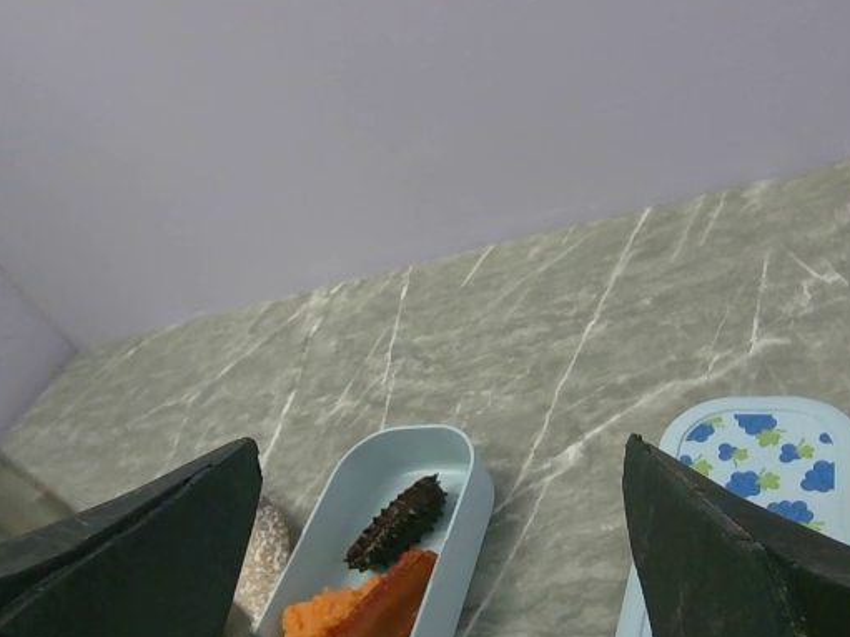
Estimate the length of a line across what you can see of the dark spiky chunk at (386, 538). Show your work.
Physical size ≈ 6.9 cm
Edge pixels: (356, 570), (439, 486)
Apparent size = √((439 - 356)² + (570 - 486)²) = 118 px
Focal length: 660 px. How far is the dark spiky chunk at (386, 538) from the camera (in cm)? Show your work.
Distance from the camera = focal length × physical size / apparent size = 660 × 6.9 / 118 = 38.6 cm
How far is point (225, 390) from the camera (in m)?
0.65
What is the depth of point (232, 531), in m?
0.13
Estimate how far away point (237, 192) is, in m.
0.67
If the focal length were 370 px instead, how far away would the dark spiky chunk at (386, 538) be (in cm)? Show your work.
Distance from the camera = focal length × physical size / apparent size = 370 × 6.9 / 118 = 21.6 cm
